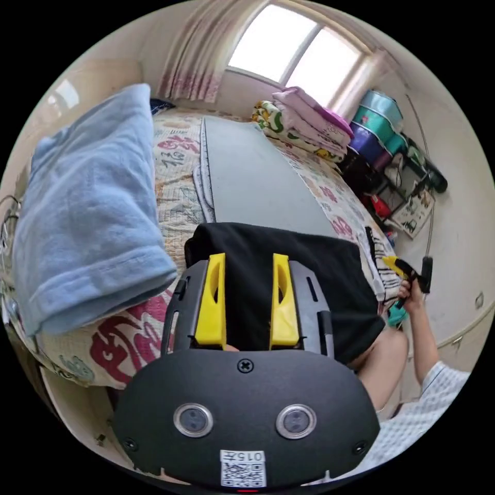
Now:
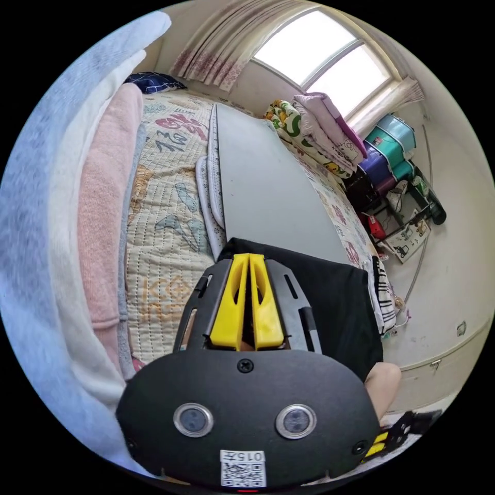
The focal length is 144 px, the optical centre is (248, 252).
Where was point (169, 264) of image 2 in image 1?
[180, 230]
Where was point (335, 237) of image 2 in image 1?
[320, 213]
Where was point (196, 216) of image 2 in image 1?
[195, 203]
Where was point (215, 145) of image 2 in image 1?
[205, 155]
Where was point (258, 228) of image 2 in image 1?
[238, 205]
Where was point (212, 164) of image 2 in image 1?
[204, 170]
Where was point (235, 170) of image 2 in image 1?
[221, 171]
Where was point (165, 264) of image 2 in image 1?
[178, 230]
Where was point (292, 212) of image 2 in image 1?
[269, 194]
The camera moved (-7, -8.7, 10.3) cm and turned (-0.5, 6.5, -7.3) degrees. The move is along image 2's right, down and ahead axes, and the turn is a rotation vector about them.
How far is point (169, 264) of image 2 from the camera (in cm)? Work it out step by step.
Same point in image 1: (180, 230)
Lens distortion: too large to triangulate
Depth by eye ≈ 17.5 cm
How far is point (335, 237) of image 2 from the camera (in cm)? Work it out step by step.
Same point in image 1: (320, 213)
Lens distortion: too large to triangulate
Depth by eye ≈ 45.6 cm
